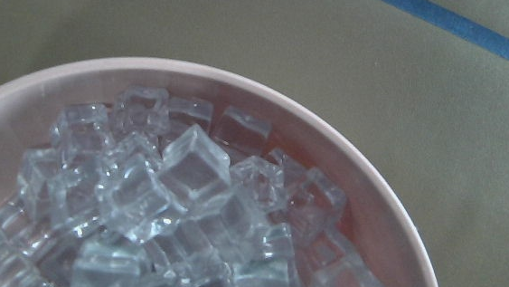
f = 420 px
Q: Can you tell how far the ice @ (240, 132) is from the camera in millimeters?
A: 186 mm
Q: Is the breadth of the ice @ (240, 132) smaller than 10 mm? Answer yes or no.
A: No
